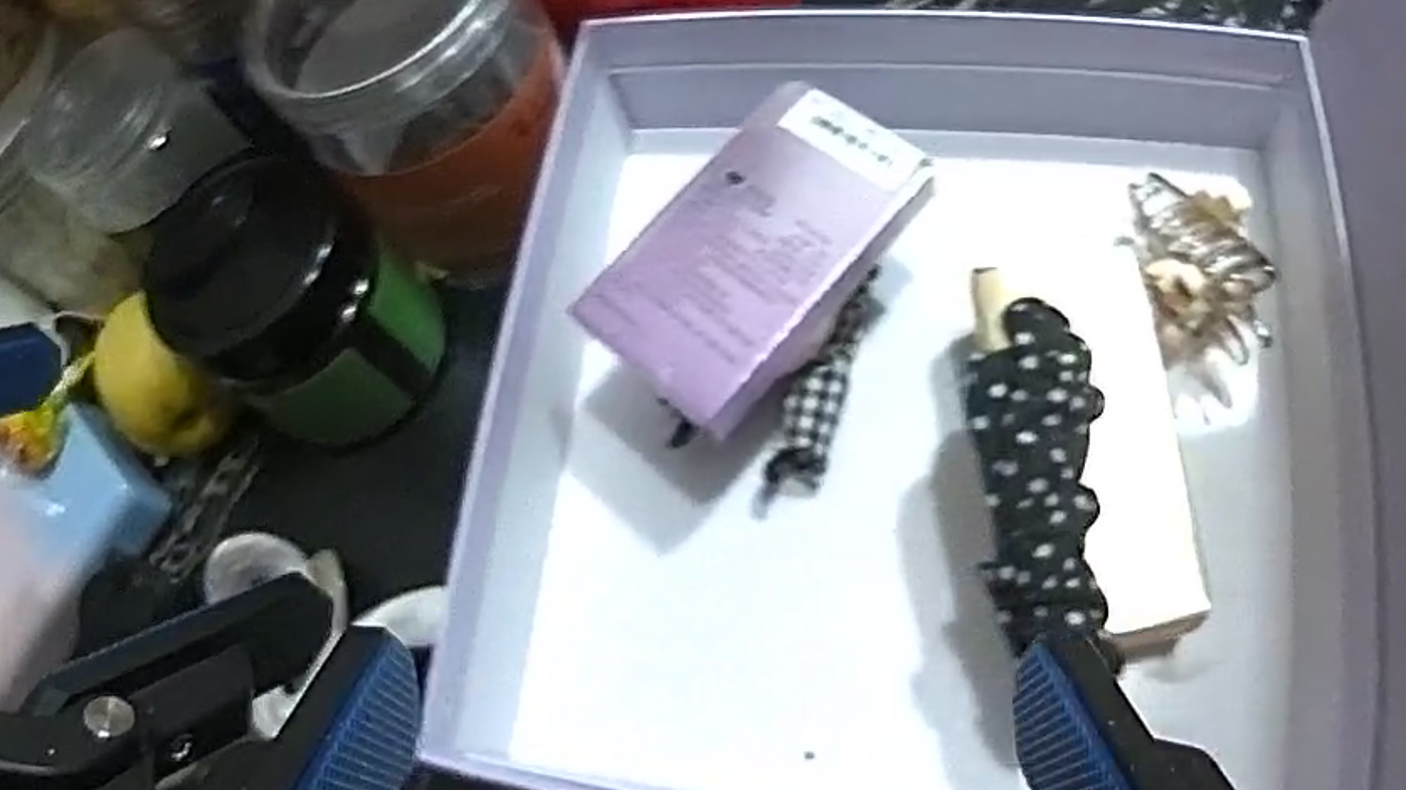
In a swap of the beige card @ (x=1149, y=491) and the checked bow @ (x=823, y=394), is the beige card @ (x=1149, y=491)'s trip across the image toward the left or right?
Left
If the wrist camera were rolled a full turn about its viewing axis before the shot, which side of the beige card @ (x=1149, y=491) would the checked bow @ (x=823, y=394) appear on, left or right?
Left
